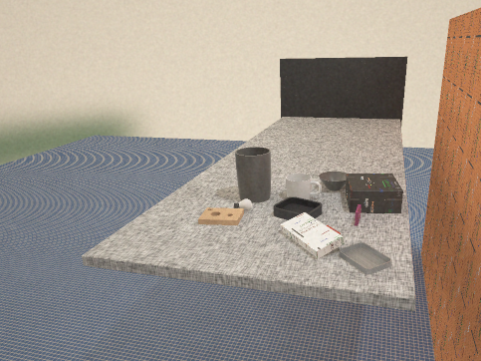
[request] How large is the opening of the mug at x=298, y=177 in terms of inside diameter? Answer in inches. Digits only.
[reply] 3.0
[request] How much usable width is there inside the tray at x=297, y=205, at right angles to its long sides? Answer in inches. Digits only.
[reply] 3.5
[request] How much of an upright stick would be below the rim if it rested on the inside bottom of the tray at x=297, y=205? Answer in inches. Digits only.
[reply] 0.7
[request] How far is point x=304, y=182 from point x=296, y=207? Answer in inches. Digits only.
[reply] 3.5
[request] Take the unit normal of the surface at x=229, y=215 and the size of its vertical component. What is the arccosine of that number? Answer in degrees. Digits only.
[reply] 2
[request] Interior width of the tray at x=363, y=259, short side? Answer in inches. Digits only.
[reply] 2.7
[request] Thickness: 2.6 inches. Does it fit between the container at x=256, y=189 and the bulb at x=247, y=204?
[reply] no
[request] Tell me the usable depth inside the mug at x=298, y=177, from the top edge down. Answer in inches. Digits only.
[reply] 2.4
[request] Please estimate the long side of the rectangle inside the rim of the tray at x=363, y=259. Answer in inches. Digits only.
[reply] 3.8
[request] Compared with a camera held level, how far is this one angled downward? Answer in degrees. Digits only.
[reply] 19
